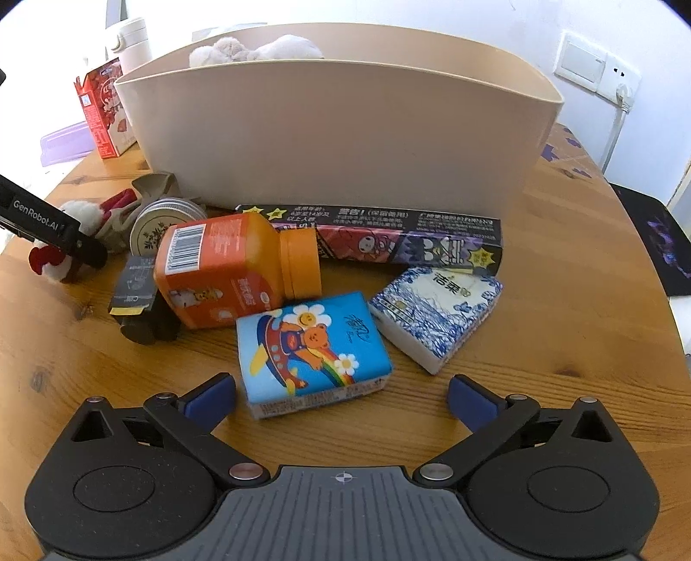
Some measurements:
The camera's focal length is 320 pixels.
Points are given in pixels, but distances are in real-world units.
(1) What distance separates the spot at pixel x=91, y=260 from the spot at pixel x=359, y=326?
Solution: ~0.177 meters
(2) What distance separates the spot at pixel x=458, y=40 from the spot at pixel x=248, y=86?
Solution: ~0.210 meters
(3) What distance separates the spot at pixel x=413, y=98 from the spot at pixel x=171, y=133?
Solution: ~0.136 meters
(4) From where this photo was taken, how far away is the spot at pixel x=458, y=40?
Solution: ~0.201 meters
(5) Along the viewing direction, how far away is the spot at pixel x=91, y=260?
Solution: ~0.166 meters
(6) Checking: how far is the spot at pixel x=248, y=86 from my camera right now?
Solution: ~0.119 meters
